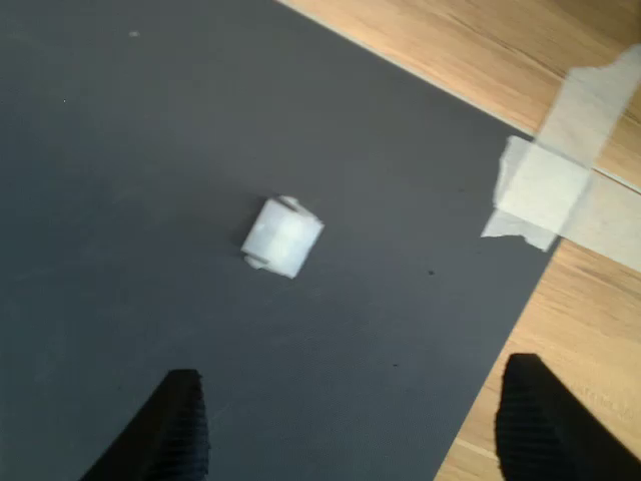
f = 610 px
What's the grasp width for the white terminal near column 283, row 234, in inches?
1.0 in.
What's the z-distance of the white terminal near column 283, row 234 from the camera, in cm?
25.2 cm.
